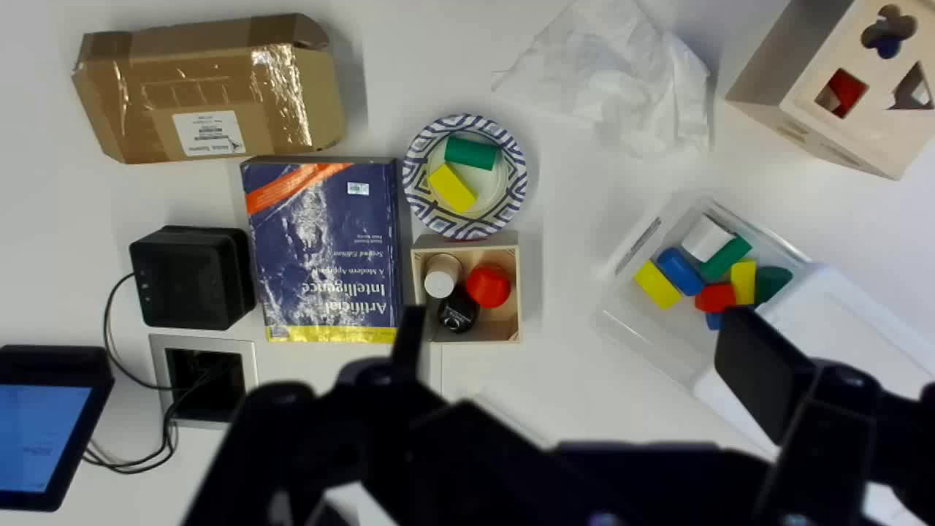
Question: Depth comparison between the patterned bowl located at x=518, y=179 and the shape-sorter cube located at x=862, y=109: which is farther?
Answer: the patterned bowl

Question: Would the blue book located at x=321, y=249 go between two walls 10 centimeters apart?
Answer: no

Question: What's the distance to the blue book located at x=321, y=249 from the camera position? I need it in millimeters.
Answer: about 683 millimeters

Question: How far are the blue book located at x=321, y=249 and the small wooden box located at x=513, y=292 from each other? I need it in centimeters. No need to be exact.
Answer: about 26 centimeters

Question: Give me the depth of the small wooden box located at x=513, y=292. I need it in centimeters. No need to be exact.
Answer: about 72 centimeters

